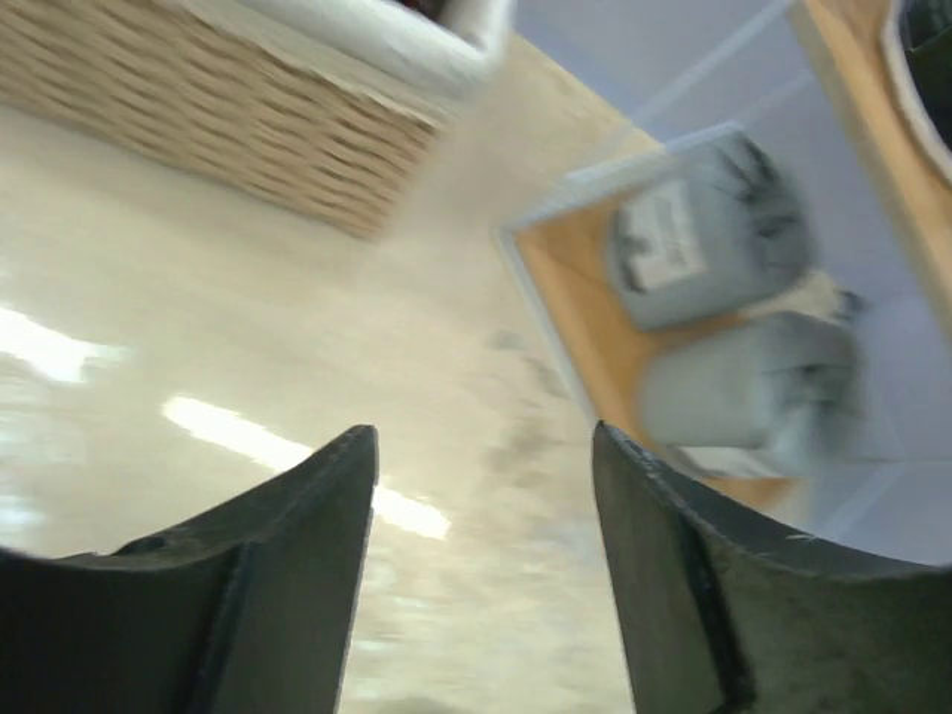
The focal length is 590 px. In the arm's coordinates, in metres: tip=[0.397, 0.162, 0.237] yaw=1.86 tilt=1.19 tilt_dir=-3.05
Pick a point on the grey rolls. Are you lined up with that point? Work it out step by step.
Grey rolls: at (714, 223)
Spot straight below the gripper: (316, 484)
Error right in the picture ~ 0.207 m
Error up in the picture ~ 0.159 m
Picture right, in the arm's axes = (cos(yaw), sin(yaw)) = (cos(1.86), sin(1.86)) = (-0.285, 0.958)
Picture up, in the arm's axes = (-sin(yaw), cos(yaw)) = (-0.958, -0.285)
Move = error right * picture right + error up * picture up = 0.207 * (-0.285, 0.958) + 0.159 * (-0.958, -0.285) = (-0.211, 0.153) m
Target = tip + move = (0.397, 0.162) + (-0.211, 0.153) = (0.186, 0.315) m
Length of the move = sqrt((-0.211)**2 + 0.153**2) = 0.261 m
Lined up (within 0.02 m)? 0.261 >= 0.02, so no
